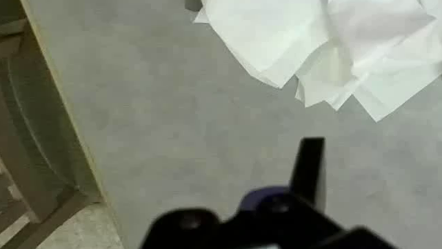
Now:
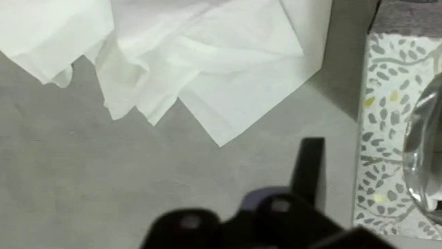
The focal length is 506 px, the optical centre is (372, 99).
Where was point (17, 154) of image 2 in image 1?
[228, 134]
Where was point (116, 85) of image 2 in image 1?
[323, 86]
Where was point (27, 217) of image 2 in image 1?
[230, 177]
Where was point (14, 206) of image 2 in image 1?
[222, 170]
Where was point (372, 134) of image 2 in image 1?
out of view
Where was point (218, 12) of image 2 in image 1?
[407, 40]
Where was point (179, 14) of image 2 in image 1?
[387, 44]
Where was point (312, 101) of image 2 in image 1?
out of view
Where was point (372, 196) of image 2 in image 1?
out of view
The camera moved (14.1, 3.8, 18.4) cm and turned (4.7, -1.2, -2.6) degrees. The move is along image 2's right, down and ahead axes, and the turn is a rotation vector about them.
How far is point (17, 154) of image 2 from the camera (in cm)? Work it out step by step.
Match in image 1: (228, 134)
Lens distortion: small
Without the rotation = (228, 134) rotated by (-4.7, 1.2, 2.6) degrees = (236, 169)
Parallax in x = 236 − 17 = 219 px
Pixels from centre = 236 − 372 = -136 px
Depth = (focal length × move right − pixels from centre × move ahead) / parallax = (506 × 14.1 − (-136) × 18.4) / 219 = (7134.6 − (-2502.4)) / 219 = 9637 / 219 = 44.0 cm
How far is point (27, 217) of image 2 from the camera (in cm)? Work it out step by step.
Match in image 1: (230, 177)
Lens distortion: small
Without the rotation = (230, 177) rotated by (-4.7, 1.2, 2.6) degrees = (235, 213)
Parallax in x = 235 − 27 = 208 px
Pixels from centre = 235 − 372 = -137 px
Depth = (focal length × move right − pixels from centre × move ahead) / parallax = (506 × 14.1 − (-137) × 18.4) / 208 = (7134.6 − (-2520.8)) / 208 = 9655.4 / 208 = 46.4 cm
